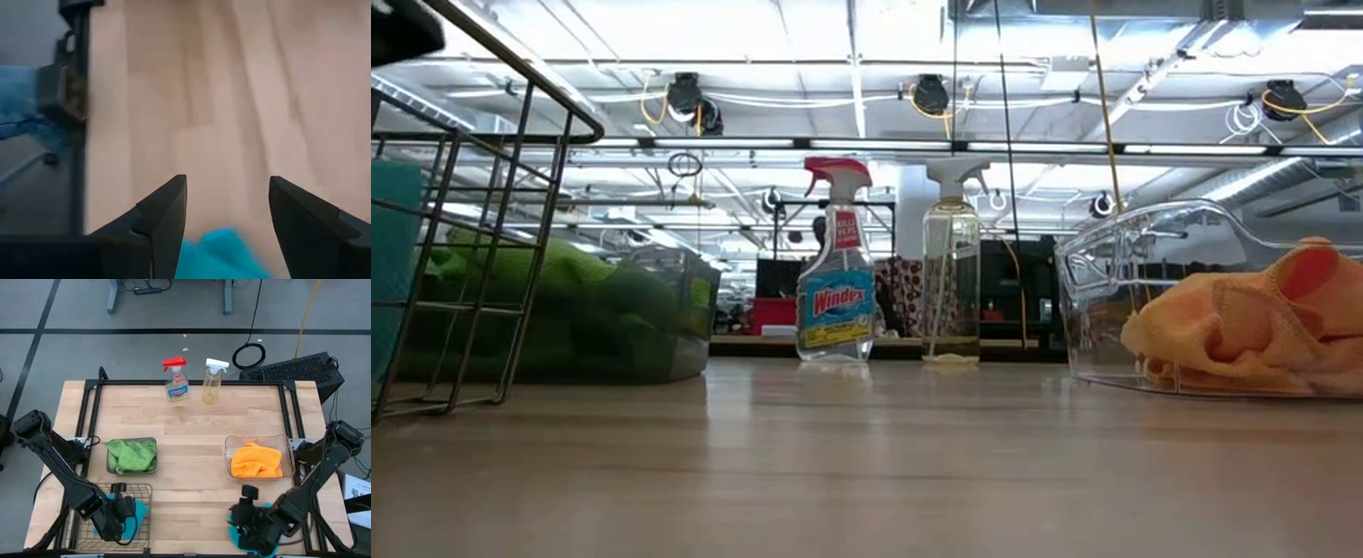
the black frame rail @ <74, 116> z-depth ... 0.248 meters
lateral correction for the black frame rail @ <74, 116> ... Left
